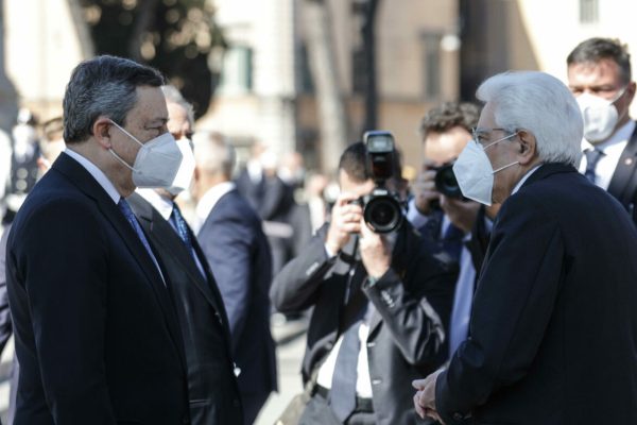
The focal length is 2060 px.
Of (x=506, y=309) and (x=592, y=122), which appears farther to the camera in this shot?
(x=592, y=122)

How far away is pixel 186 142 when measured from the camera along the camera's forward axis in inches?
316

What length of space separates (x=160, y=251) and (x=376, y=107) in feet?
99.2

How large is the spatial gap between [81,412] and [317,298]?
10.3ft

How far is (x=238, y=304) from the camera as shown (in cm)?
956

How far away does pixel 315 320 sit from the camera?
8.47 m

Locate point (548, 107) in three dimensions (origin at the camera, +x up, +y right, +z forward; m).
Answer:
(0.31, 0.68, 6.06)

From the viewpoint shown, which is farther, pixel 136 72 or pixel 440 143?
pixel 440 143

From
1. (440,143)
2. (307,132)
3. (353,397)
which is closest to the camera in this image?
(353,397)

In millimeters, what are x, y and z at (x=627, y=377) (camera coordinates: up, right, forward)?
(-467, 875, 5835)

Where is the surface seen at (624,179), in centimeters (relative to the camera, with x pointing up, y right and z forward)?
(14, 126, 846)

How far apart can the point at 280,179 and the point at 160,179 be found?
862 inches

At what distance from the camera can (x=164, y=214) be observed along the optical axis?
8294 mm

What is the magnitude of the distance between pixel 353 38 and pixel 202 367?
67435 mm

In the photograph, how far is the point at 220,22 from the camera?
69.6 m

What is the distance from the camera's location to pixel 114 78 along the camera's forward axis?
6.08 metres

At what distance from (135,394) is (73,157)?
73 cm

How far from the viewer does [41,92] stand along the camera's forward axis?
58.6 metres

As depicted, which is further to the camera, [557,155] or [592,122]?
[592,122]

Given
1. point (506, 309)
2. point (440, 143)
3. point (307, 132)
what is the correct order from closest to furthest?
point (506, 309), point (440, 143), point (307, 132)

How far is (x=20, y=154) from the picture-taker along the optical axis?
17222 millimetres

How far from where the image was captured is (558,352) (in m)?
5.73

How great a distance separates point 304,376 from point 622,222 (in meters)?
2.86
